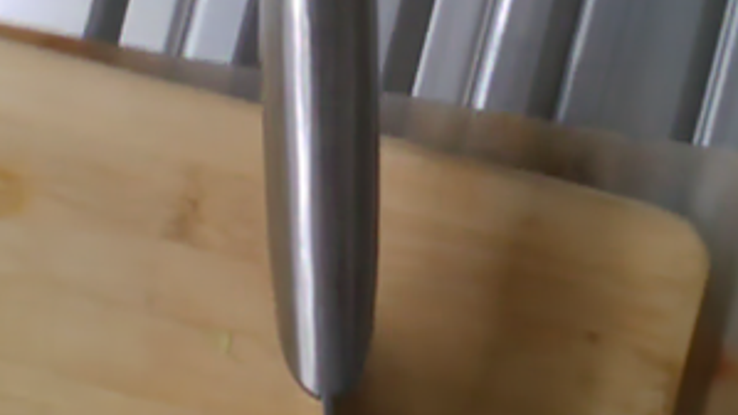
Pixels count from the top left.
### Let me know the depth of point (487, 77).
roughly 12.0 inches

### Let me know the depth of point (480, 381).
roughly 11.1 inches

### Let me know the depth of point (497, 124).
roughly 11.9 inches

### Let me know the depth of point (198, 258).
roughly 11.0 inches

